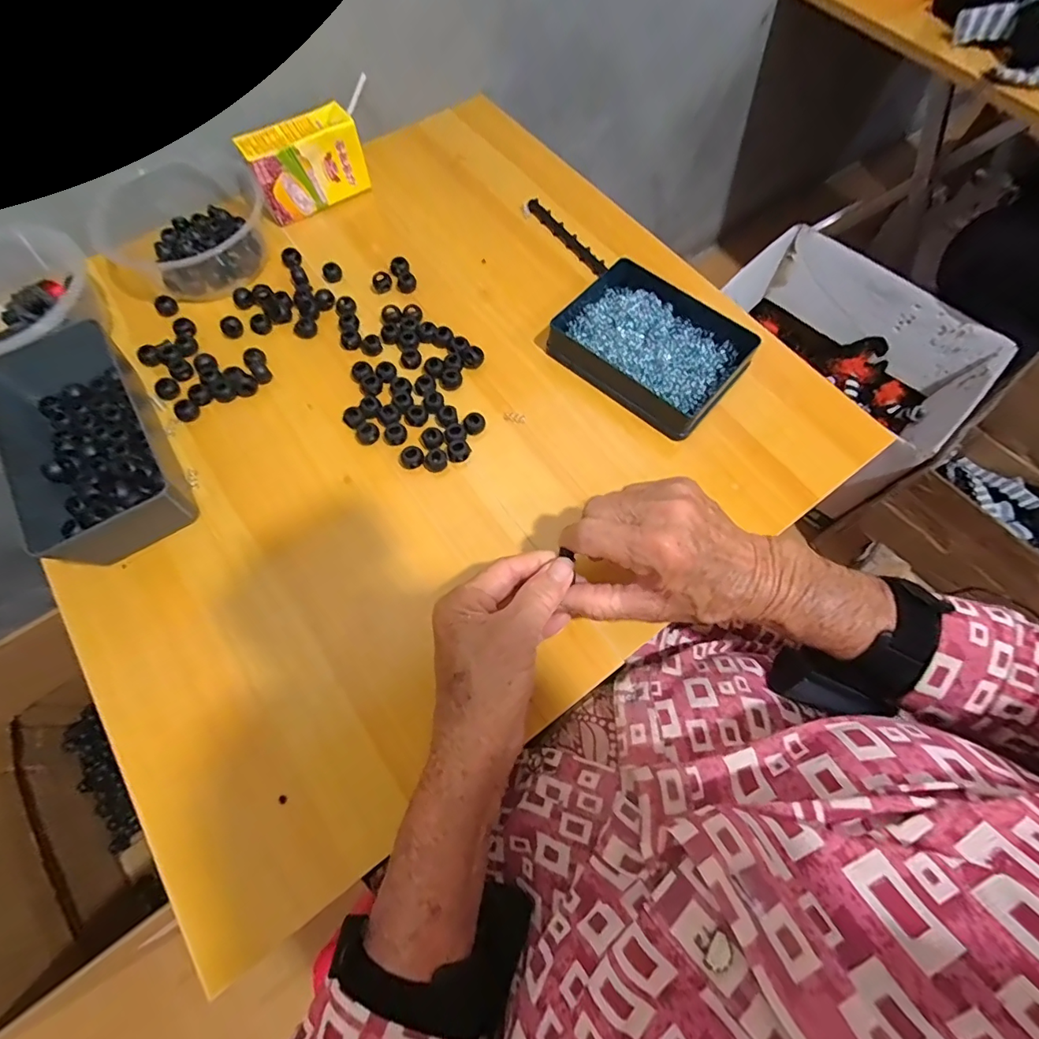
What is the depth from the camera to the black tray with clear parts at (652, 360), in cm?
41.4
